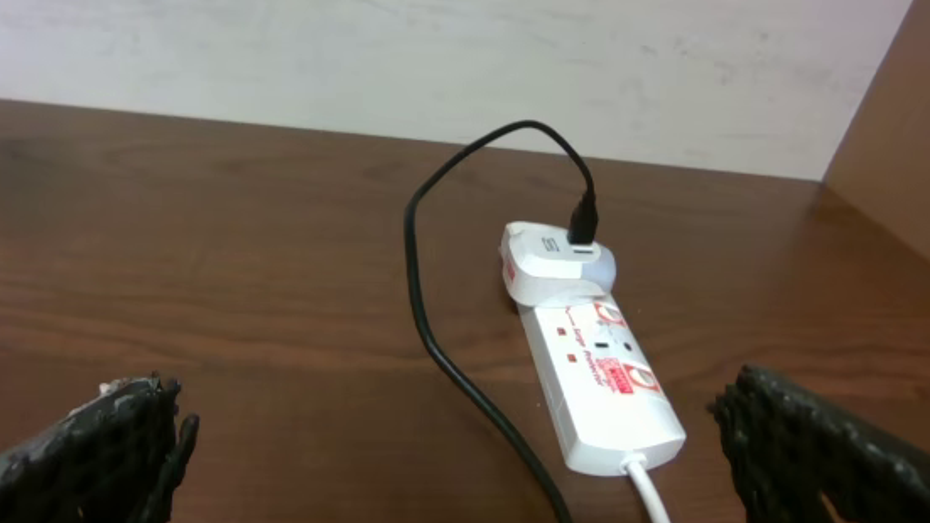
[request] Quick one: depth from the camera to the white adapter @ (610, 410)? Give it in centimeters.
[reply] 27.9
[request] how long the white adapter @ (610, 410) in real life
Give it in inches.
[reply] 6.2
